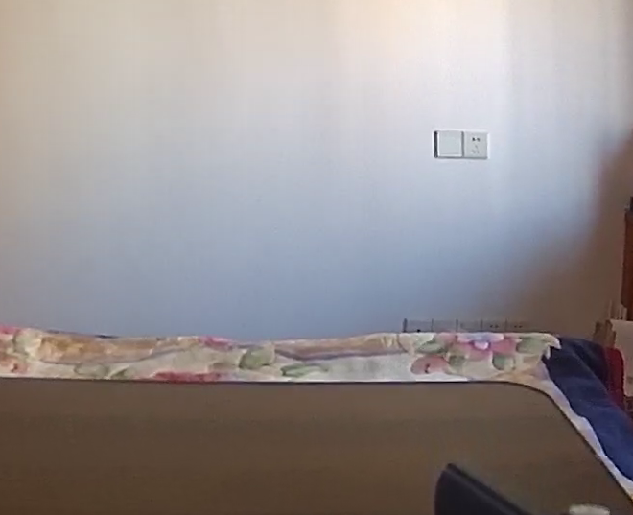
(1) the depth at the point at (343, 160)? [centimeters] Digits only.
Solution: 218.7
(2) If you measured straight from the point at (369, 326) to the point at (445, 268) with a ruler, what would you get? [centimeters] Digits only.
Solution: 30.4
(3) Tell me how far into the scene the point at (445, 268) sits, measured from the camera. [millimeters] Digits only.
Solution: 2234
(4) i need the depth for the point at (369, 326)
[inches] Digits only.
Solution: 89.0
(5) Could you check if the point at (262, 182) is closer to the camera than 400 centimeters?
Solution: Yes.
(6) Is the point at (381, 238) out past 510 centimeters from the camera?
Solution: No.
